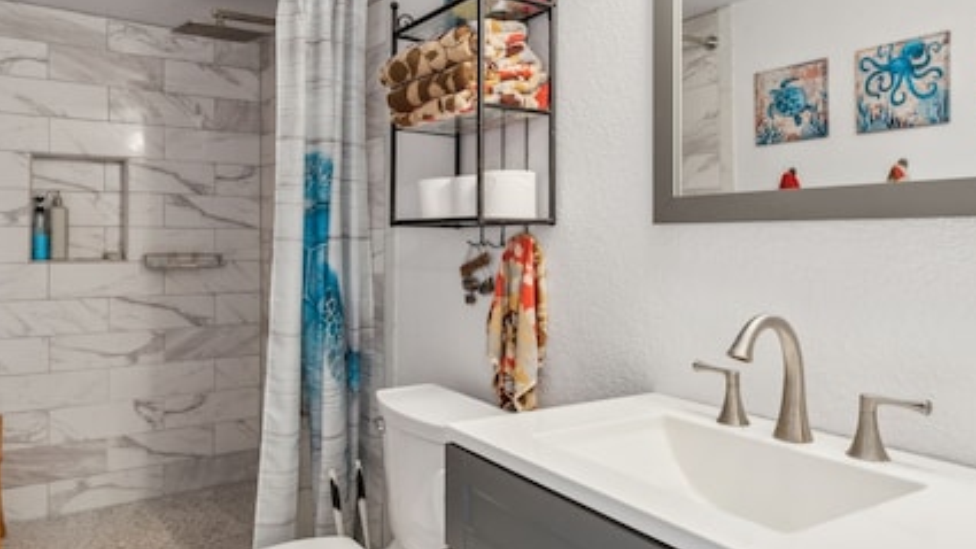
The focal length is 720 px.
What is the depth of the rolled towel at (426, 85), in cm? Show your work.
Edge pixels: (387, 101), (476, 76)
True size ≈ 22.7 cm
Apparent size = sqrt((476 - 387)^2 + (101 - 76)^2) = 92 px
Distance = focal length * true size / apparent size = 720 * 22.7 / 92 = 177.7 cm
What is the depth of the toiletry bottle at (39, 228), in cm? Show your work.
Edge pixels: (40, 195), (39, 261)
True size ≈ 30.2 cm
Apparent size = sqrt((40 - 39)^2 + (261 - 195)^2) = 66 px
Distance = focal length * true size / apparent size = 720 * 30.2 / 66 = 329.5 cm
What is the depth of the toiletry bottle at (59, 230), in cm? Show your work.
Edge pixels: (59, 191), (61, 261)
True size ≈ 31.9 cm
Apparent size = sqrt((61 - 59)^2 + (261 - 191)^2) = 70 px
Distance = focal length * true size / apparent size = 720 * 31.9 / 70 = 328.1 cm
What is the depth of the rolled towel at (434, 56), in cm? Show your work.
Edge pixels: (380, 76), (475, 38)
True size ≈ 25.0 cm
Apparent size = sqrt((475 - 380)^2 + (76 - 38)^2) = 102 px
Distance = focal length * true size / apparent size = 720 * 25.0 / 102 = 176.5 cm
